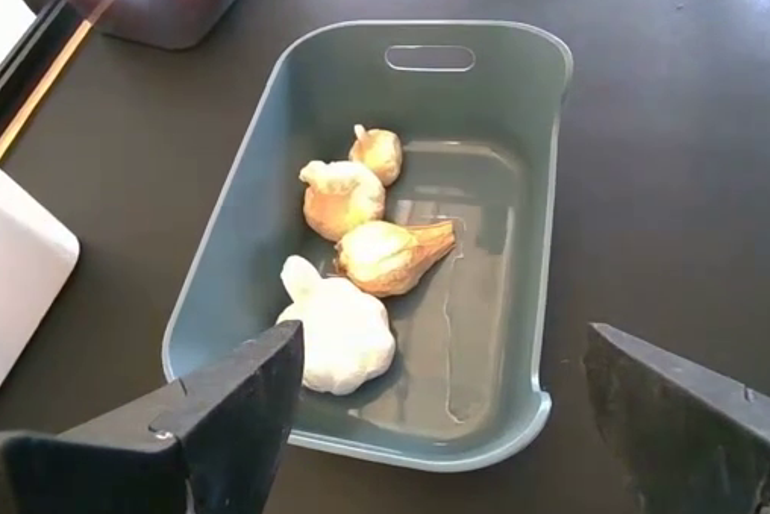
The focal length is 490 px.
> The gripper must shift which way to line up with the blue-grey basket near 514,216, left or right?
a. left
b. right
b.
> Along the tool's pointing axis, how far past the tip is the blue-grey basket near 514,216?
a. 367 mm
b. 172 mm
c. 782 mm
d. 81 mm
b.
